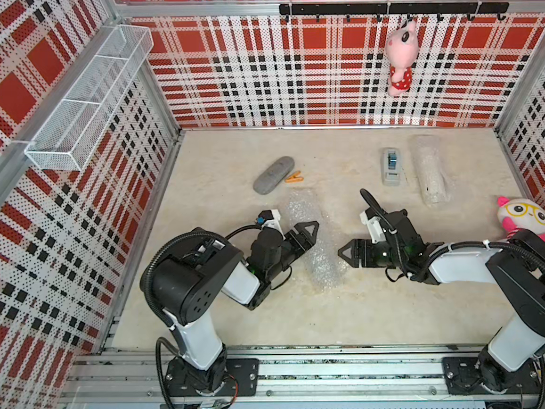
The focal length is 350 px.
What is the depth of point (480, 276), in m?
0.561
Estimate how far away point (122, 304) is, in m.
0.871
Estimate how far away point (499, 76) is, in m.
1.115
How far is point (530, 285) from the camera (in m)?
0.474
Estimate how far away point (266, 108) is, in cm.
124.1
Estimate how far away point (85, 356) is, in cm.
81.4
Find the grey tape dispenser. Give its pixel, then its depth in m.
(391, 158), 1.081 m
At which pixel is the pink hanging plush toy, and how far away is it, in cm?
(400, 50), 92.4 cm
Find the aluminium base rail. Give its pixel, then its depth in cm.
(125, 381), 75.8 cm
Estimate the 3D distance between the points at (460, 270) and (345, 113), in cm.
78.2
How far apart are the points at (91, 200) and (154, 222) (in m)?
0.202
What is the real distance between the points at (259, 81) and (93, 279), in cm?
71.9
